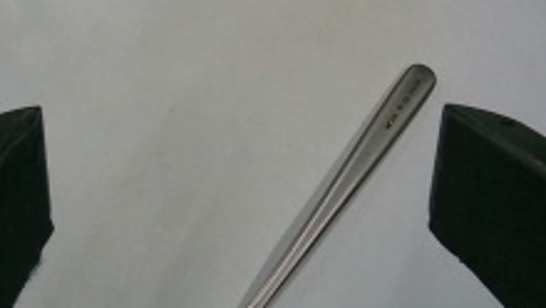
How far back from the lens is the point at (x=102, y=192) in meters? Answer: 0.188 m.
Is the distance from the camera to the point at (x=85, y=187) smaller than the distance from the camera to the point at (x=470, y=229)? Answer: Nope.
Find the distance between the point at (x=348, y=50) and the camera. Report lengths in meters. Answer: 0.234 m.
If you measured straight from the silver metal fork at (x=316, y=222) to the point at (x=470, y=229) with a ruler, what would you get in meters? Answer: 0.108 m.
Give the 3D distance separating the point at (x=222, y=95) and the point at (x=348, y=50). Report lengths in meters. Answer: 0.060 m.
